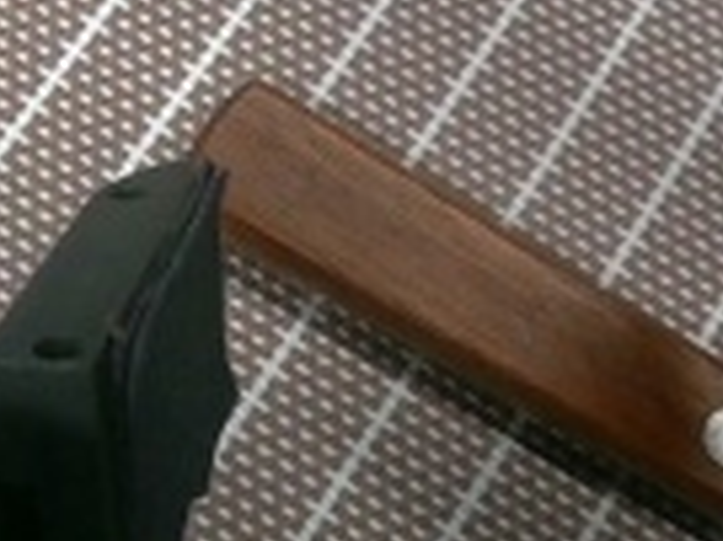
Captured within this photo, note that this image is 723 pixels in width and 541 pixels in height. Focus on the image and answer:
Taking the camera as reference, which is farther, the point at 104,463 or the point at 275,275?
the point at 275,275

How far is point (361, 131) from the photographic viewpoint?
0.427ft

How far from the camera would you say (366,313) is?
0.121 metres

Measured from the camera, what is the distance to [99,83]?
13.0 centimetres

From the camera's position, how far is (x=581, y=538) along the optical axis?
0.409 ft

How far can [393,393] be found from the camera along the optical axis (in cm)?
12.6

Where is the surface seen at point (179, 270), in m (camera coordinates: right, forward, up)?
(-0.013, 0.084, 0.000)

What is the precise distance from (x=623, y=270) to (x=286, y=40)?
0.046 metres

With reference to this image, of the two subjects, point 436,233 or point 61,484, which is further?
point 436,233

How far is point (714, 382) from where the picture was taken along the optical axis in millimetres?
118

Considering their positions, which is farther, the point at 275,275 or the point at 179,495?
the point at 275,275

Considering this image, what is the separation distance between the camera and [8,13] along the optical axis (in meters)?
0.130

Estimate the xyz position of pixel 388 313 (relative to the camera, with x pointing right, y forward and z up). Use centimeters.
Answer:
(0.3, 11.9, -0.4)

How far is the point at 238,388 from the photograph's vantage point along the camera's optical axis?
11.4 cm

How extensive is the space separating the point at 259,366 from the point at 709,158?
5.6 centimetres

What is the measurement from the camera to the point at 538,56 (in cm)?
13.2

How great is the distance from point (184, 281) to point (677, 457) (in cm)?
5.8

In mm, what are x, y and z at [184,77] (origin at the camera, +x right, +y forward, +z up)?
(-20, 130, 22)

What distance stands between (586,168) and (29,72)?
0.063 m
